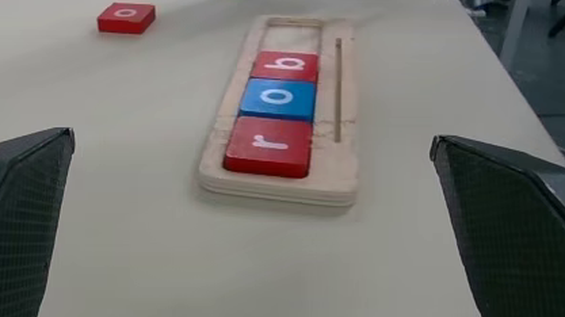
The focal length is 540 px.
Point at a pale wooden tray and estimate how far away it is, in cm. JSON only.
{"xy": [331, 182], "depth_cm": 18.5}
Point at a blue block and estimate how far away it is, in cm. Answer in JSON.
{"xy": [267, 99], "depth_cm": 22.8}
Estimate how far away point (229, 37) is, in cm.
31.6
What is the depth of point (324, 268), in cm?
15.9
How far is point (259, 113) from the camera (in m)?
0.22
